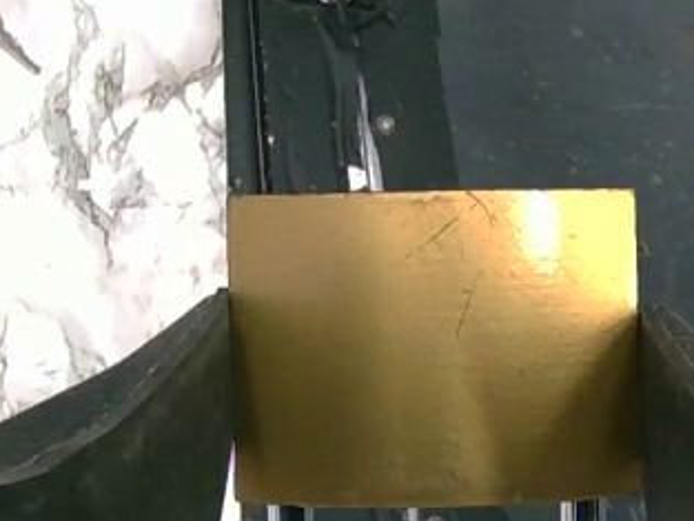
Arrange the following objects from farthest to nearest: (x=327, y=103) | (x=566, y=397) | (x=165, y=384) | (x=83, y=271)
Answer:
1. (x=327, y=103)
2. (x=83, y=271)
3. (x=566, y=397)
4. (x=165, y=384)

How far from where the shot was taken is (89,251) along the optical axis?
45.7 cm

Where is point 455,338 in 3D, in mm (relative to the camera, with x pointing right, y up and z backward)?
(17, -12, -134)

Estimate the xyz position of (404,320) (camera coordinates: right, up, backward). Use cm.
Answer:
(0.9, -0.9, -13.5)

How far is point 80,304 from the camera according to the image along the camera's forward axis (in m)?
0.447

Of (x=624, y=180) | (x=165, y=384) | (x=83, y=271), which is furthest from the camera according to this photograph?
(x=624, y=180)

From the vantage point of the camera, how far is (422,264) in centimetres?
13.5

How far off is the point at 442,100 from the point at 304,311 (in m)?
0.447

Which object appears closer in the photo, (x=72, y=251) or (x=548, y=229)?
(x=548, y=229)

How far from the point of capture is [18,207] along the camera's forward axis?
0.450 metres

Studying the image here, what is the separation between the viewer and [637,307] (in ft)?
0.437

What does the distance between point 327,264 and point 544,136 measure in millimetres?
482

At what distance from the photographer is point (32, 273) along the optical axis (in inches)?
17.45

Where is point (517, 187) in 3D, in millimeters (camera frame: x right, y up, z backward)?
(114, 49, -567)

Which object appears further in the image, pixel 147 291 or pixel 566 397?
pixel 147 291

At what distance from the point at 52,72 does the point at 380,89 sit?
0.189 meters

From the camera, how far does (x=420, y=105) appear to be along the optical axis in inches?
21.95

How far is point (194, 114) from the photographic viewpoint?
49.9 centimetres

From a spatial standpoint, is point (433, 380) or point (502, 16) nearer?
point (433, 380)

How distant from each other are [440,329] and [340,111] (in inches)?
16.27

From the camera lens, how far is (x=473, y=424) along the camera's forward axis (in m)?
0.134

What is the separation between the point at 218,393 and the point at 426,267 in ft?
0.117

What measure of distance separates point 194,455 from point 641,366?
67 mm
